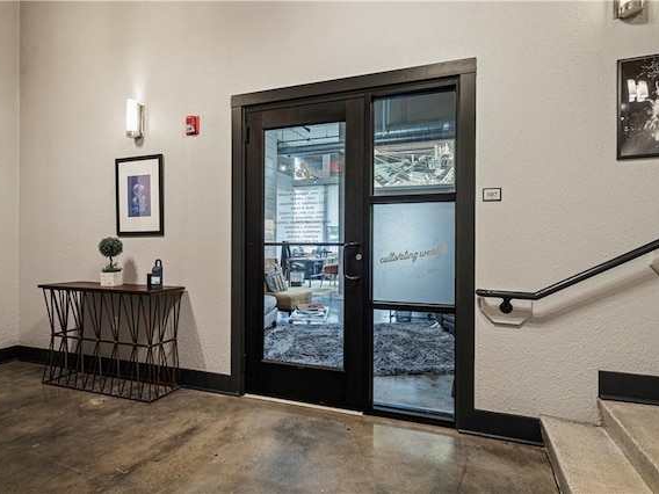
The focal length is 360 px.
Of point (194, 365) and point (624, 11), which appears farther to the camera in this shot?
point (194, 365)

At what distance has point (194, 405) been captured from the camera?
2.77 meters

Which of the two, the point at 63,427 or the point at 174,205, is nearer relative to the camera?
the point at 63,427

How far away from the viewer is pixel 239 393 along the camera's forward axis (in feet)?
9.63

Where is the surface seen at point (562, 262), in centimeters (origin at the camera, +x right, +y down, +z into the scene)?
(140, 9, 214)

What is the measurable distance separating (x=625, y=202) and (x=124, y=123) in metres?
4.04

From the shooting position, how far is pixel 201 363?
310cm

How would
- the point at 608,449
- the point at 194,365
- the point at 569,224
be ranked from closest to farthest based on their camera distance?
1. the point at 608,449
2. the point at 569,224
3. the point at 194,365

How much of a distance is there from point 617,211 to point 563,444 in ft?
4.32

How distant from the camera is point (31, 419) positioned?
2.53 meters

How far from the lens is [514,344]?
7.28ft

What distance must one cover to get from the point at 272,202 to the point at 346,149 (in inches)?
29.5

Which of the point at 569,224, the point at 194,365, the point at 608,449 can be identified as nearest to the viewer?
the point at 608,449

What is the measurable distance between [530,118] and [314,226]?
63.6 inches

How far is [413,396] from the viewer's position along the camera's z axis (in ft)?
8.97

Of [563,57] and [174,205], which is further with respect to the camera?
[174,205]

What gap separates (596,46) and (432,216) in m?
1.34

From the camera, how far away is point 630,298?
200cm

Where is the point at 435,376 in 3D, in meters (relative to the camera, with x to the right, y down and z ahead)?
(0.92, 1.11, 3.09)

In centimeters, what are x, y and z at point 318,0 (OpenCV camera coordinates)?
(-8, -187, 274)

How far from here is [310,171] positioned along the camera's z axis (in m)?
2.82

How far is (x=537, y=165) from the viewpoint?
2182mm

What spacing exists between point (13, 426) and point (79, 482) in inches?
40.9
